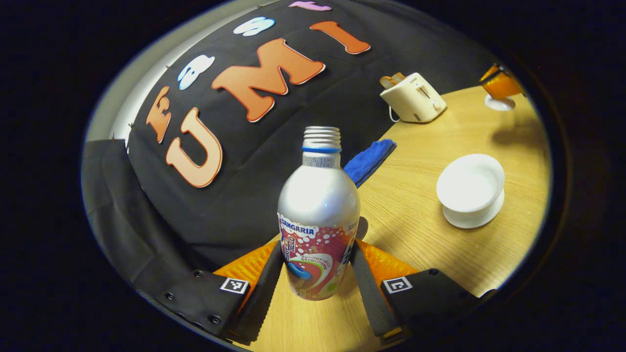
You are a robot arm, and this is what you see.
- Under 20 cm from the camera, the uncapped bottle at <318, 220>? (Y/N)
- Y
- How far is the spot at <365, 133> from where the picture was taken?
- Around 53.5 cm.
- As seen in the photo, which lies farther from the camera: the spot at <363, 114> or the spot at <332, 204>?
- Looks like the spot at <363, 114>.
